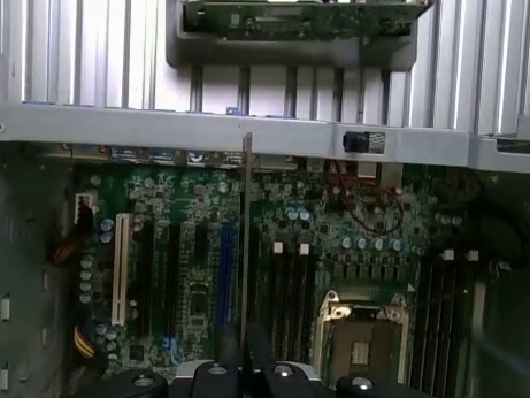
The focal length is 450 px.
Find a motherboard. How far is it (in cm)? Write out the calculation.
Pixel: (343, 238)
Edges: (80, 264), (420, 274)
Size in pixels = sqrt((420 - 80)**2 + (274 - 264)**2) = 340 px
Actual size ~ 27.5 cm
Distance = focal length * actual size / size in pixels = 450 * 27.5 / 340 = 36.4 cm
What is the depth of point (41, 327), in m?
0.302
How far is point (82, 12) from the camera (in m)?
0.366
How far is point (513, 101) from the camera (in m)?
0.386
